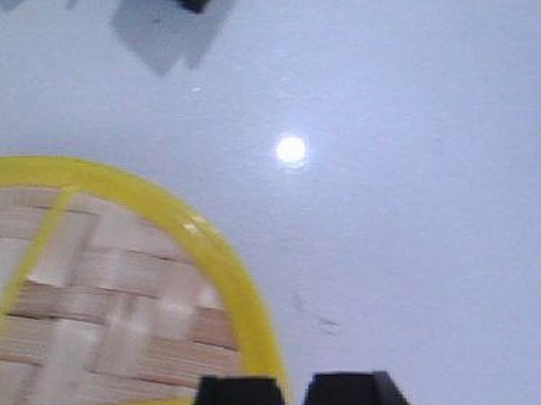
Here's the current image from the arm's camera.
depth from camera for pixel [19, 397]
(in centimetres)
The camera is 24.4 centimetres from pixel [19, 397].
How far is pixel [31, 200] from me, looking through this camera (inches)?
Looks like 11.2 inches.
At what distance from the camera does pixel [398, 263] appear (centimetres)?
I'd estimate 41.3 centimetres.
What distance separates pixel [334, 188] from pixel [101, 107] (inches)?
Around 6.1 inches, point to point.
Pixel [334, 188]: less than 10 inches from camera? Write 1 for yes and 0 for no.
0
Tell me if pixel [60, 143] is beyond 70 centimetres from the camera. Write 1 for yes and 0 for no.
0
